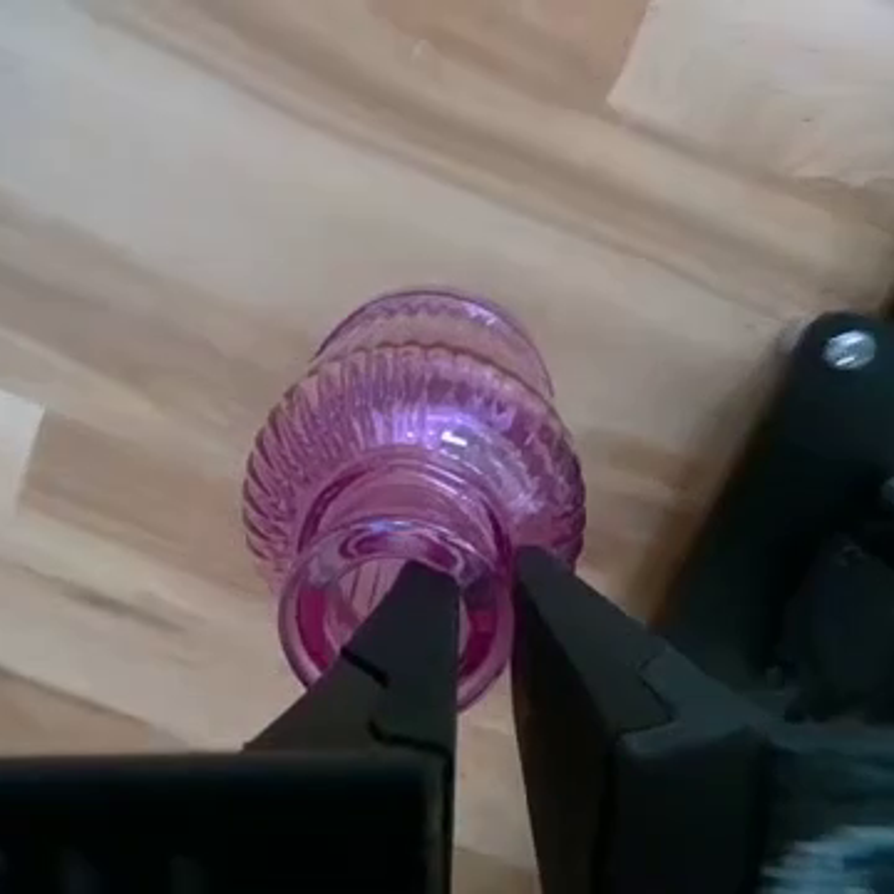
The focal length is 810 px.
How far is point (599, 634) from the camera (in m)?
0.08
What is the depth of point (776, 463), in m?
0.20
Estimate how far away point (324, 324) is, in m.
0.22
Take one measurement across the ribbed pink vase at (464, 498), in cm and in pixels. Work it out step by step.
Physical span: about 5.2 cm
Edge pixels: (250, 468), (582, 515)
Span in pixels = sqrt((582 - 250)^2 + (515 - 468)^2) = 335 px
